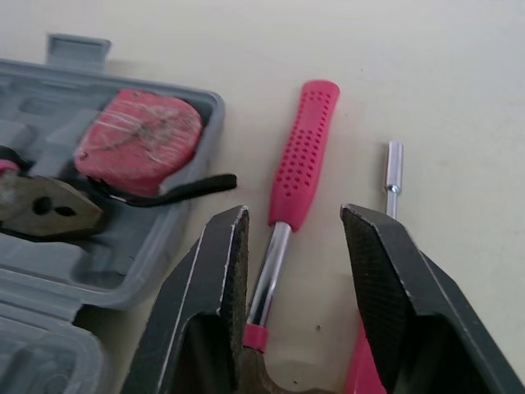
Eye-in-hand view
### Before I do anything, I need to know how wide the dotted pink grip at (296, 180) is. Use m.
0.021

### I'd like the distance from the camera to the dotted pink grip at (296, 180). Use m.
0.156

